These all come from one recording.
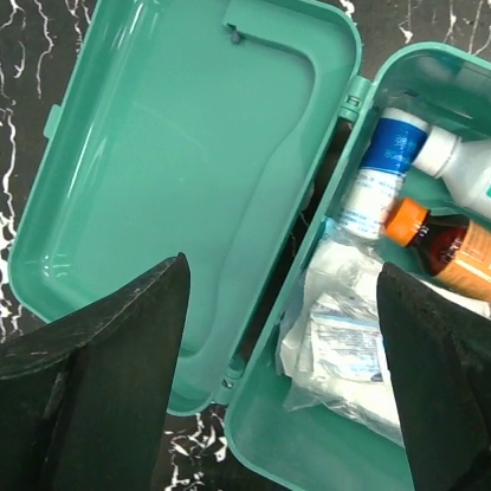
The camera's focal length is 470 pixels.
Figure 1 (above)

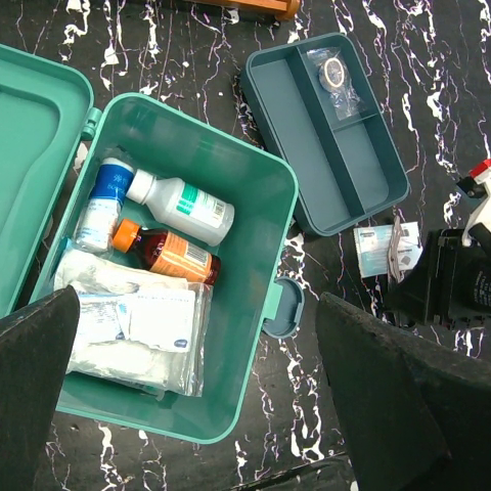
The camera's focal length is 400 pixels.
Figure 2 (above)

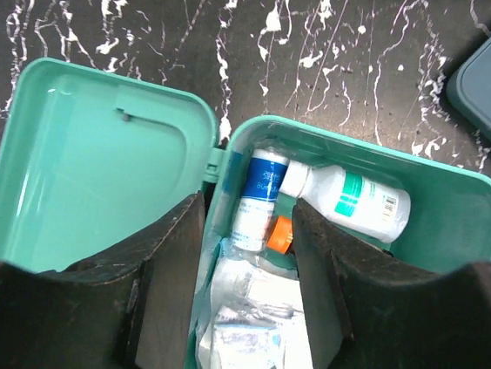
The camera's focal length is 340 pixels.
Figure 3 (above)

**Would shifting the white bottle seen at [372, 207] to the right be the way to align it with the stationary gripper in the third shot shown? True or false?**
False.

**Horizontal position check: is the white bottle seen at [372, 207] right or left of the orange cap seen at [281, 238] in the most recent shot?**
right

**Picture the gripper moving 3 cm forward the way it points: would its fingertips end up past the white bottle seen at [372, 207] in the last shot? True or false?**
False.

